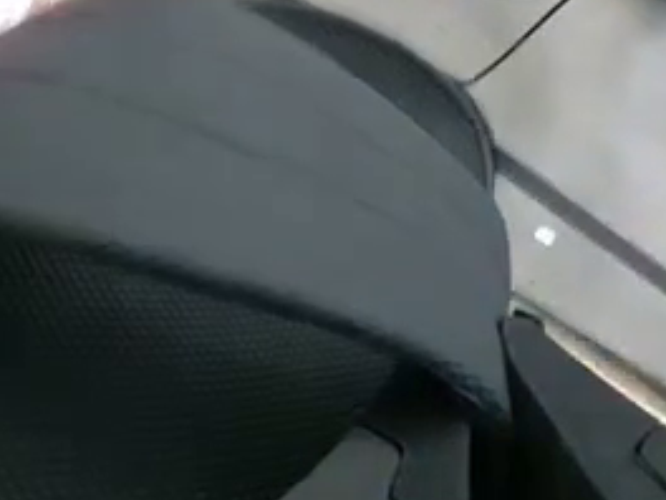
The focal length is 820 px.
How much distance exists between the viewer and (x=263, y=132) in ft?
0.35

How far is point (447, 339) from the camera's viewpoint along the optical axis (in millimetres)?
95

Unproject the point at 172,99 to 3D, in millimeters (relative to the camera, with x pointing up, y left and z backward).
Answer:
(19, 20, -104)

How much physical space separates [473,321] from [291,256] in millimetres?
24

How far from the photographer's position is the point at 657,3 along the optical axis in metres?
2.37

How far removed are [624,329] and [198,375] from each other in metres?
1.73

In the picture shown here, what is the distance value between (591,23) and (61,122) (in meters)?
2.28

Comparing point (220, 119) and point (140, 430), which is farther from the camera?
point (140, 430)

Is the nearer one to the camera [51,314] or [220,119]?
[220,119]

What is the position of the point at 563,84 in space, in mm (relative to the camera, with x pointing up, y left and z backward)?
(415, -581, -1987)

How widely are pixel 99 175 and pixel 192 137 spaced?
13 millimetres

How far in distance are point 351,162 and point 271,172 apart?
0.01 meters

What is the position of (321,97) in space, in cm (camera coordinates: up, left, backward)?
(2.2, 0.1, -11.7)

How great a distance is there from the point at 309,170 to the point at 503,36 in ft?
6.48

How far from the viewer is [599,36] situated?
2153 mm

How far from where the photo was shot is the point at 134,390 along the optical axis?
0.13m

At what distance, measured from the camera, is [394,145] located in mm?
118

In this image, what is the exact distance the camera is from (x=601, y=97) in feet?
6.69

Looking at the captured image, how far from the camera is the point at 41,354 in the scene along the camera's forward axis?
0.435 ft

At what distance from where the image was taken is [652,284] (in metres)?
1.83
